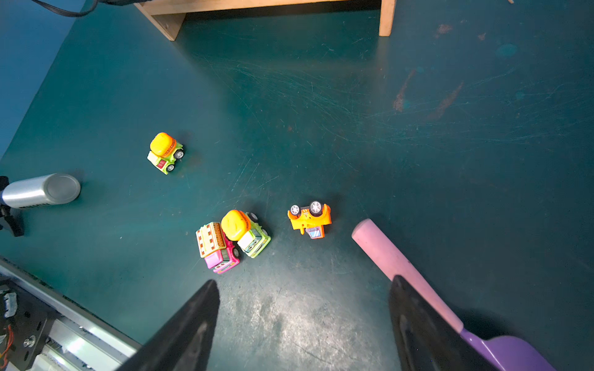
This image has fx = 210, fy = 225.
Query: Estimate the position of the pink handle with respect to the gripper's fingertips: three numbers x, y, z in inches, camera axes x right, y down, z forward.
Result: [2.6, 0.3, 4.0]
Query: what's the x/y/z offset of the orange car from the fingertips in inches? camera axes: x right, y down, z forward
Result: [0.5, -0.2, 4.7]
